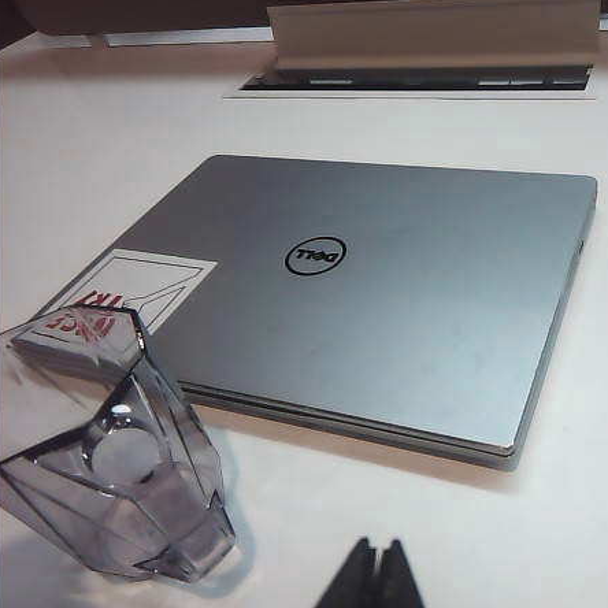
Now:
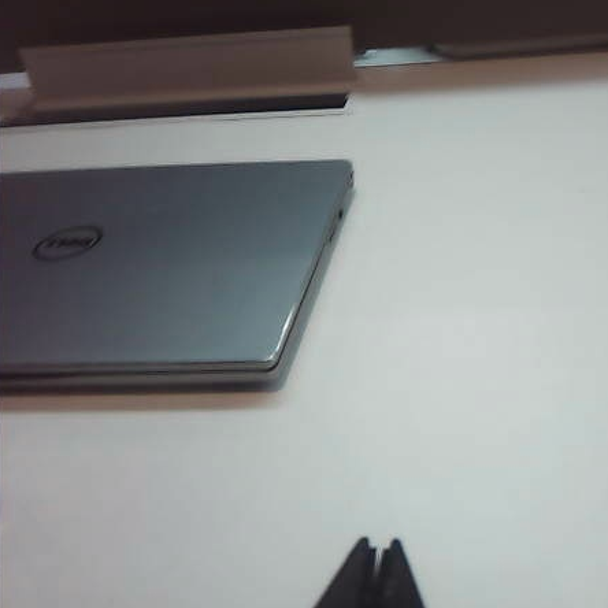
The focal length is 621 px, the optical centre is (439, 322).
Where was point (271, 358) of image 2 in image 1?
[511, 444]
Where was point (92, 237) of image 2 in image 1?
[337, 252]
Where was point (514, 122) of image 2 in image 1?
out of view
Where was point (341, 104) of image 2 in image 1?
[582, 84]
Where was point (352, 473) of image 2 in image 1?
[591, 606]
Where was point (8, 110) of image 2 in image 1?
[254, 67]
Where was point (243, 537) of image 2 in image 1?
out of view
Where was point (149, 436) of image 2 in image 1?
[386, 500]
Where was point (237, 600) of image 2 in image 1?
out of view
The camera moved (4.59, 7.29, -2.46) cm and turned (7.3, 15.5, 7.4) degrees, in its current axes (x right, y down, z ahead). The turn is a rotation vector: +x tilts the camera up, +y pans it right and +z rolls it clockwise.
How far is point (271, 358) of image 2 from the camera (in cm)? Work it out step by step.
Same point in image 1: (511, 444)
Lens distortion: small
With the camera's turn undone = (511, 444) rotated by (-7.3, -15.5, -7.4) degrees = (363, 530)
Disparity in y = 530 - 358 = 172 px
Pixels from centre = 530 - 322 = 208 px
Depth = (focal length · move down - pixels from centre · move ahead) / disparity = (621 · 7.29 - 208 · (-2.46)) / 172 = (4527.09 - (-511.68)) / 172 = 5038.77 / 172 = 29.3 cm
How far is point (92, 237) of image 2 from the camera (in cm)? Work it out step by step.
Same point in image 1: (337, 252)
Lens distortion: small
With the camera's turn undone = (337, 252) rotated by (-7.3, -15.5, -7.4) degrees = (149, 355)
Disparity in y = 355 - 237 = 118 px
Pixels from centre = 355 - 322 = 33 px
Depth = (focal length · move down - pixels from centre · move ahead) / disparity = (621 · 7.29 - 33 · (-2.46)) / 118 = (4527.09 - (-81.18)) / 118 = 4608.27 / 118 = 39.1 cm
